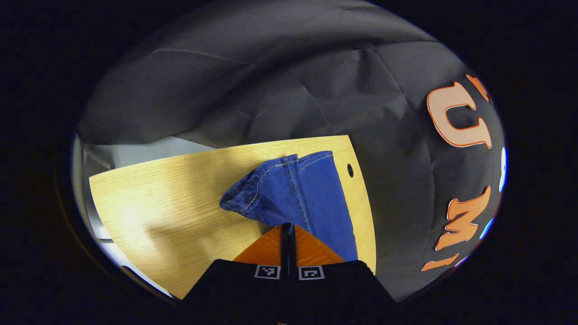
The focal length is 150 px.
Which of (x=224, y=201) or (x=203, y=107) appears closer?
(x=224, y=201)

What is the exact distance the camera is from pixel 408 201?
448 millimetres

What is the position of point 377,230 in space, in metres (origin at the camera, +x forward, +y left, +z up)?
(0.592, -0.480, -0.390)

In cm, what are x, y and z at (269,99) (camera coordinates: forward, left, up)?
(63.2, 9.0, 36.6)

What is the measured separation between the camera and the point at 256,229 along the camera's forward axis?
0.191 m

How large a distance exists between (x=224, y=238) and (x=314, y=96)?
68.2 cm

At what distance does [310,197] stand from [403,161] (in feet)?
1.509

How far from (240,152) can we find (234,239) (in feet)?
0.477

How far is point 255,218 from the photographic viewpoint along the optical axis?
18.9 centimetres

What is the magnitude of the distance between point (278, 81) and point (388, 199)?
79.1 centimetres

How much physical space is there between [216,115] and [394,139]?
884mm

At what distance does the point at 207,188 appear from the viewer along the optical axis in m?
0.162

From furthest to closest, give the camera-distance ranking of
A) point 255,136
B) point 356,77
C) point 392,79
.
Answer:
1. point 255,136
2. point 356,77
3. point 392,79

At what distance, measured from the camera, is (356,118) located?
1.873 ft

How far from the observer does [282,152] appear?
0.285 metres

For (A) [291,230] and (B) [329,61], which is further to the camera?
(B) [329,61]

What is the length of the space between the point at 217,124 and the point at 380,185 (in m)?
0.947

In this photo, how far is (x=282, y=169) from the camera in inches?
10.25

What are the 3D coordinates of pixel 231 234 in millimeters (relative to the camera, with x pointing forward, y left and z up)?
(162, 75, -103)

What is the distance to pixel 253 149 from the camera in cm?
23.5

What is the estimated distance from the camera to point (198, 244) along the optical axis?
125 millimetres

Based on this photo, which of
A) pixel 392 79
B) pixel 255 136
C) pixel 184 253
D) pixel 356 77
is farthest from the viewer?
pixel 255 136
